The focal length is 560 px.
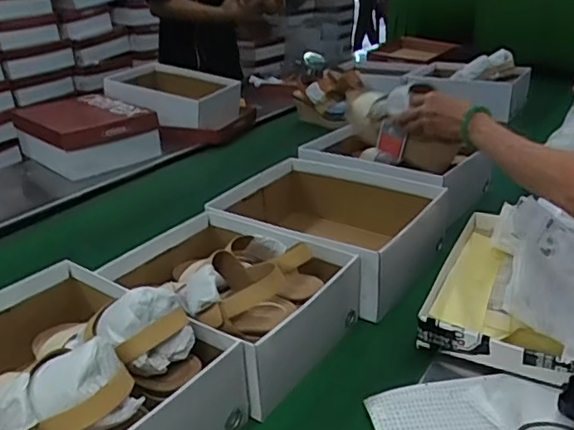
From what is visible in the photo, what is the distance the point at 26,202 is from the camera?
2087 mm

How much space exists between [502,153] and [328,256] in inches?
10.69

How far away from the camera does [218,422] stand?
565 mm

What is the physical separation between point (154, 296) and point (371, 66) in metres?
1.706

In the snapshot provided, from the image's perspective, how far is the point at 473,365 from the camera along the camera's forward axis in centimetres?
64.7

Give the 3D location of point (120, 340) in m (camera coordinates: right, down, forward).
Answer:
(-0.158, 0.120, 0.536)

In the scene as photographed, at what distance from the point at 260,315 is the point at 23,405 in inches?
10.55

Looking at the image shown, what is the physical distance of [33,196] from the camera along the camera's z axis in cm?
209.5

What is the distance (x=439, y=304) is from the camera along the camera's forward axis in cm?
68.1

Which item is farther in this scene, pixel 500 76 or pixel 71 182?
pixel 500 76

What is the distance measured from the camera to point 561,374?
589 mm

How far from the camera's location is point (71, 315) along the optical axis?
720mm

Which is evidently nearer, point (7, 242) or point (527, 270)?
point (527, 270)

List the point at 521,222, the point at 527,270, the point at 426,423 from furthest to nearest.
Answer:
the point at 521,222
the point at 527,270
the point at 426,423

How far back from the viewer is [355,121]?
1.062m

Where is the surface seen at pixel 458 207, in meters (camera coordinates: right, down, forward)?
(0.339, -0.016, 1.108)

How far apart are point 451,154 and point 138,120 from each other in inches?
30.26

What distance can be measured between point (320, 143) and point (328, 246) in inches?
17.45

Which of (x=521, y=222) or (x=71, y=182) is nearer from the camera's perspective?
(x=521, y=222)

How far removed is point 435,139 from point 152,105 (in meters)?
0.950

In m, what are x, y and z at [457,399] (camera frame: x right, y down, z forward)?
(0.183, 0.198, 0.604)

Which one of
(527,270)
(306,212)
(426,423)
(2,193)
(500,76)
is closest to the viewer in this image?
(426,423)

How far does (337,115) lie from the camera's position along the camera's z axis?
1.615 m
